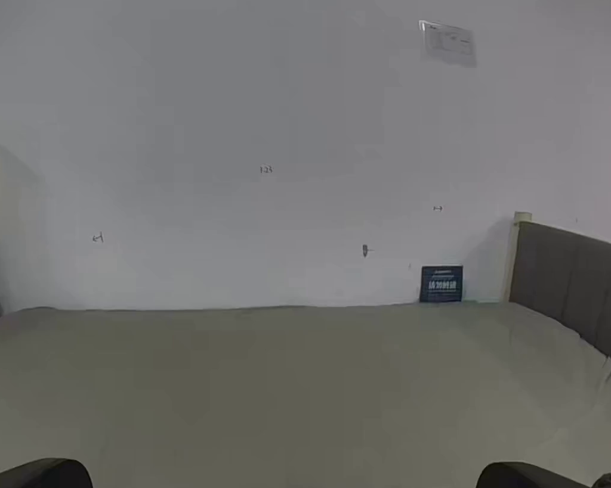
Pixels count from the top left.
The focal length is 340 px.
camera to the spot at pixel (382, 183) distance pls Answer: Approximately 1150mm.
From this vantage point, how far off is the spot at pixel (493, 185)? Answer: Approximately 1167mm.
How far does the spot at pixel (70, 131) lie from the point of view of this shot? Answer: Approximately 1046mm.
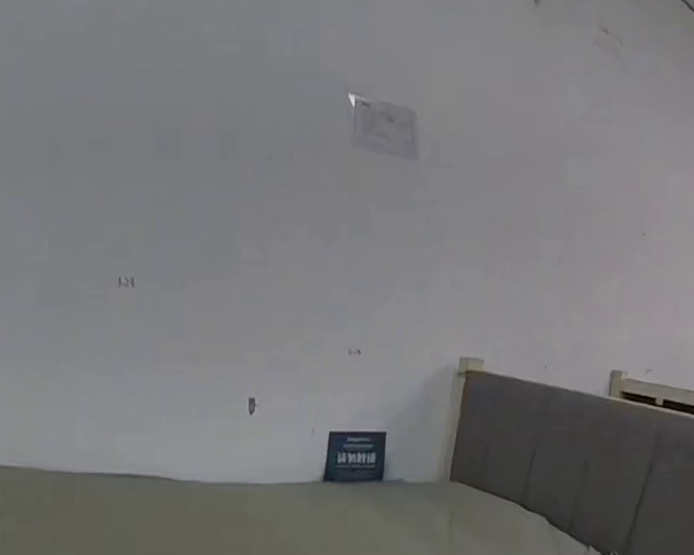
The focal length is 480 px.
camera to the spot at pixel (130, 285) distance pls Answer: Approximately 1060mm.
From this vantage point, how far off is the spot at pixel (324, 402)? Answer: Approximately 1242mm.
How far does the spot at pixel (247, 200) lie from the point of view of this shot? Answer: Approximately 1194mm.
